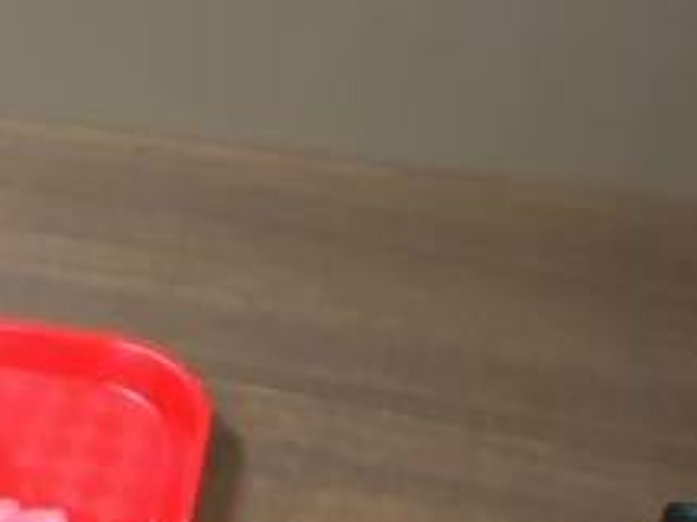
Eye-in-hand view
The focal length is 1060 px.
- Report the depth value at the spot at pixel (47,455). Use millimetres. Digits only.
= 372
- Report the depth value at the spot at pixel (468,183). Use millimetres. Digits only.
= 630
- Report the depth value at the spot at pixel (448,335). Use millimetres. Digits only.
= 485
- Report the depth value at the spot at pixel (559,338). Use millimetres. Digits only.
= 495
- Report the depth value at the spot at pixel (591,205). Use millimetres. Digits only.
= 623
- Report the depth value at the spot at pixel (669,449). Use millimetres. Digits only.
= 439
